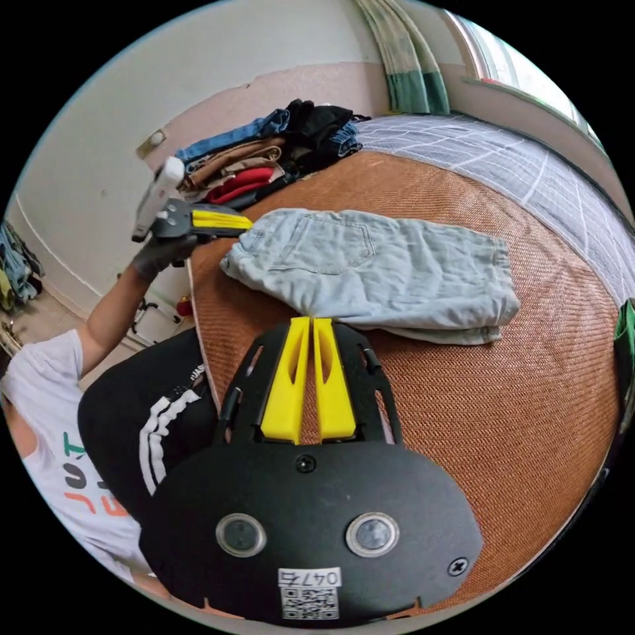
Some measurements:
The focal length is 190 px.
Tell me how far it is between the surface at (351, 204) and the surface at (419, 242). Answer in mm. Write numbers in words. Two hundred nine millimetres.
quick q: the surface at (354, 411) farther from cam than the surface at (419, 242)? No.
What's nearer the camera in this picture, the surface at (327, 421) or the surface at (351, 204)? The surface at (327, 421).
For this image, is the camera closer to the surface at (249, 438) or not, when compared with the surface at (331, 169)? Yes.
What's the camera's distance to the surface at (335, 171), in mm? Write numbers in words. Five hundred five millimetres.
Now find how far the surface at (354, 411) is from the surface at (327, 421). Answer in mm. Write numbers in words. Eleven millimetres.
